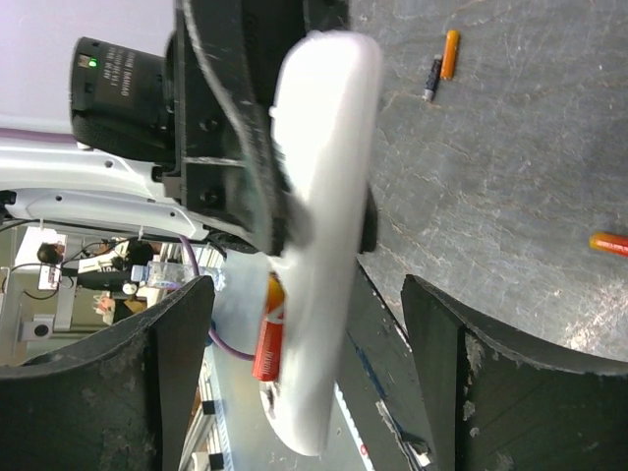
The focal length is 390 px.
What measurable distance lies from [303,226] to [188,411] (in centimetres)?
6.7

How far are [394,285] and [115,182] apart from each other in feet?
0.886

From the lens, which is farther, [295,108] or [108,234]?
[108,234]

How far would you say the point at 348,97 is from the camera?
9.2cm

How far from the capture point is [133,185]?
31.2 cm

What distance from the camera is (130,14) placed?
57.4 centimetres

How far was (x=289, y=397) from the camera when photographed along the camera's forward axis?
131mm

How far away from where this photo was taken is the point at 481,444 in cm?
8.3

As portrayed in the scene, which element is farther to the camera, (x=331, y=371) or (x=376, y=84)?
(x=331, y=371)

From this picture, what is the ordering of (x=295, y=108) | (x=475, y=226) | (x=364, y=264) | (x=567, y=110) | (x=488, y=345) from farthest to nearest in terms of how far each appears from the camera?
(x=364, y=264)
(x=475, y=226)
(x=567, y=110)
(x=295, y=108)
(x=488, y=345)

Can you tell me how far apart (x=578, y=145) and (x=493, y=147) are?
64 mm

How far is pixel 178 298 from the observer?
11.4 cm

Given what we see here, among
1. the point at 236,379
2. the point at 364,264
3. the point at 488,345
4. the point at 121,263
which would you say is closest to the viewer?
the point at 488,345

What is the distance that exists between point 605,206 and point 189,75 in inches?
9.71

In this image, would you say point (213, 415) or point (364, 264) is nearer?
point (364, 264)

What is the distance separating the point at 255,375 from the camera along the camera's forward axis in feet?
0.479

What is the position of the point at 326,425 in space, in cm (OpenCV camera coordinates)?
(0.5, 6.8, 13.6)

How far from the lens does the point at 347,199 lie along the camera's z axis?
101mm

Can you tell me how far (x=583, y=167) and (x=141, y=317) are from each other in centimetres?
27.2

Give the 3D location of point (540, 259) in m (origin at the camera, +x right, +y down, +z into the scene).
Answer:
(0.156, 0.016, 0.263)

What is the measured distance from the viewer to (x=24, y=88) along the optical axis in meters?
0.564

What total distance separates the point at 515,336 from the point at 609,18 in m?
0.269

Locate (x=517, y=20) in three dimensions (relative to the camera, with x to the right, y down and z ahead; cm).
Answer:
(16.2, -17.1, 30.3)
